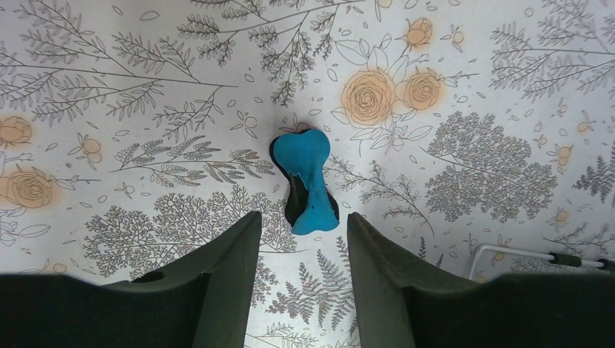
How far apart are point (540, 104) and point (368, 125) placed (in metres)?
0.140

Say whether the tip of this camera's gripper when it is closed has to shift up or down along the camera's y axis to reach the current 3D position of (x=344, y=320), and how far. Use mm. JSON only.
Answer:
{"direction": "down", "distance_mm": 106}

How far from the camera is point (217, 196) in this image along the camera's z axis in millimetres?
225

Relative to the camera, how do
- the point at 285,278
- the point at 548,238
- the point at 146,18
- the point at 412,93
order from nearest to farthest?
the point at 146,18
the point at 412,93
the point at 285,278
the point at 548,238

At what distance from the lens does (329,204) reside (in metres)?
0.212

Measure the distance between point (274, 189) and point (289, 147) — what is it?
43mm

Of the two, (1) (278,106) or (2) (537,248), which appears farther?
(2) (537,248)

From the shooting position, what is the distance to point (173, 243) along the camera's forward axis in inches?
9.08

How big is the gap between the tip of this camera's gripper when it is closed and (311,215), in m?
0.060

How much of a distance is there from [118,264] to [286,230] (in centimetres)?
12.7

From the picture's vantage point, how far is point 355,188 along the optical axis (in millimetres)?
239

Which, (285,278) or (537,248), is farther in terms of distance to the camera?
(537,248)

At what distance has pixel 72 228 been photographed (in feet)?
0.713

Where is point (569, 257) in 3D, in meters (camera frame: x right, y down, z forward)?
(0.238, 0.074, 0.282)

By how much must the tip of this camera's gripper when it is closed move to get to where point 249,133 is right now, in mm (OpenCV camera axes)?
(-39, -49, 67)

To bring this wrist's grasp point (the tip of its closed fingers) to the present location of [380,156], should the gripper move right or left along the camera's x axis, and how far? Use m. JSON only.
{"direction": "right", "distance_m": 0.056}

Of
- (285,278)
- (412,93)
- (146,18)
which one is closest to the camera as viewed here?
(146,18)

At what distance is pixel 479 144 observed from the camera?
243 mm

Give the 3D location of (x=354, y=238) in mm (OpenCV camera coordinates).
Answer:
(18, 24, 123)

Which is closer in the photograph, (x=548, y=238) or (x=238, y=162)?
(x=238, y=162)

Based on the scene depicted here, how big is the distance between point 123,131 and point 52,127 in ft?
0.140

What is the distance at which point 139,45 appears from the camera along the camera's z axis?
0.191 m

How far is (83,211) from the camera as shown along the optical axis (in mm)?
215

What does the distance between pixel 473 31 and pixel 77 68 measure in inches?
10.36

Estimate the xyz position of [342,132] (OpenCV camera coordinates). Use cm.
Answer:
(2.4, -3.2, 22.5)

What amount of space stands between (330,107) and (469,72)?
106 millimetres

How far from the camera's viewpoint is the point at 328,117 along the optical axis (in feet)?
0.724
